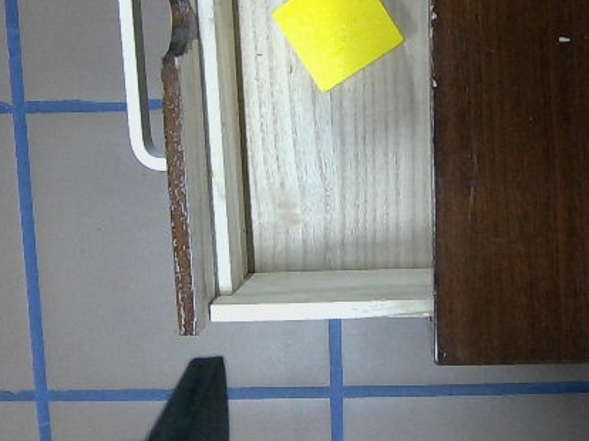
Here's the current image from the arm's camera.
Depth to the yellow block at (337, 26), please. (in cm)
Around 33.4 centimetres.
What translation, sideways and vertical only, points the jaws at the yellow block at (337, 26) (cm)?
Left 3.1 centimetres, up 9.1 centimetres.
